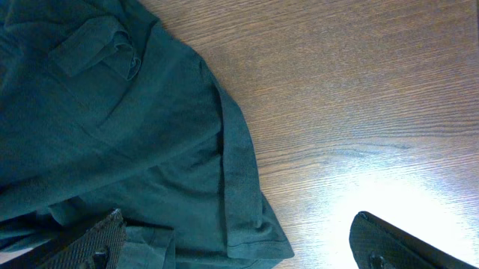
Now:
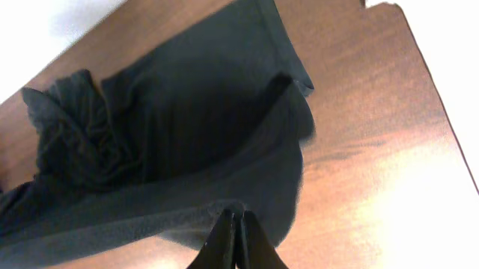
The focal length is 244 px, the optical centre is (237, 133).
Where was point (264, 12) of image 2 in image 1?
out of view
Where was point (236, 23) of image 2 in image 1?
out of view
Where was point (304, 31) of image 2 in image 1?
out of view
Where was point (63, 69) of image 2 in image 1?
out of view
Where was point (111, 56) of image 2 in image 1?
out of view
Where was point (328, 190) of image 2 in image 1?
[333, 190]
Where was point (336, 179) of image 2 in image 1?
[346, 179]
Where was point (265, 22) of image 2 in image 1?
out of view
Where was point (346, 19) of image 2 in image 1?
out of view
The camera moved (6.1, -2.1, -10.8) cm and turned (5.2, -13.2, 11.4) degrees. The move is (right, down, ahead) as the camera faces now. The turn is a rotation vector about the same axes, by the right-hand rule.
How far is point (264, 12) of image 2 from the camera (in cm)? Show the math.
In image 1: out of view, so can't triangulate
Estimated depth ≈ 38.5 cm
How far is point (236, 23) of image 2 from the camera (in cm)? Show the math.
In image 1: out of view, so can't triangulate
Estimated depth ≈ 40.1 cm
